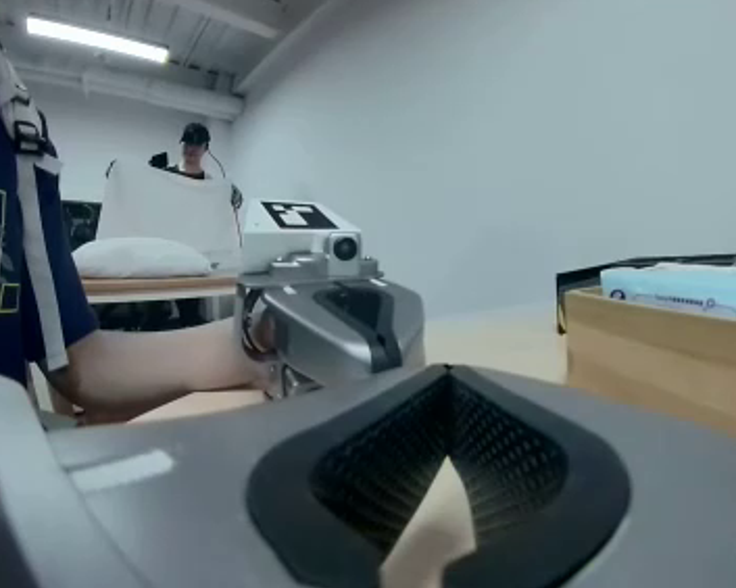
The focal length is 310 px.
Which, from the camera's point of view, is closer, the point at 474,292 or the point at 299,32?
the point at 474,292

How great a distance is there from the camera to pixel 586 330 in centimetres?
18.6

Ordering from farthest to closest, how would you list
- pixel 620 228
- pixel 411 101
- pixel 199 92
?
1. pixel 199 92
2. pixel 411 101
3. pixel 620 228

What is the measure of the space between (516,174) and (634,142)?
1.436 feet

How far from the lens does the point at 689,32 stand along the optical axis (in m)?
0.41

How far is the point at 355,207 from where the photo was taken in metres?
1.73

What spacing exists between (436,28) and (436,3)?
15.2cm

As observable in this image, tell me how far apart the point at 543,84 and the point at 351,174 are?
1.14 m

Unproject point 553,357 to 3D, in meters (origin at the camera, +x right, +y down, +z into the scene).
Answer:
(0.197, 0.078, 0.311)

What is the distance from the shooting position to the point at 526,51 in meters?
0.84

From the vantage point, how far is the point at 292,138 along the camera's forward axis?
2.18 metres

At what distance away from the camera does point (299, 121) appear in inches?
82.24

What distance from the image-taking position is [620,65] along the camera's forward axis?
620mm

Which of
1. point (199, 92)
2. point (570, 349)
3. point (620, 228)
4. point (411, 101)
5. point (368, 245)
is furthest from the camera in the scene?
point (199, 92)

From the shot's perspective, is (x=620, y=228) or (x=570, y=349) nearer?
(x=570, y=349)

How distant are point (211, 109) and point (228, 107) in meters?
0.18

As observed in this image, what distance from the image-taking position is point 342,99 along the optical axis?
1.68 metres

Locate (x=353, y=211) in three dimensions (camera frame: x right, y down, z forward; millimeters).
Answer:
(-91, -454, 1743)

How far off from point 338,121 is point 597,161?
4.882 feet

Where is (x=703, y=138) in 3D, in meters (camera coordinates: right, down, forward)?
(0.959, -0.401, 0.505)

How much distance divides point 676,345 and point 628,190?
0.95m

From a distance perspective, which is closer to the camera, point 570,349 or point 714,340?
point 714,340

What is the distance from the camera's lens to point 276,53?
7.303 feet
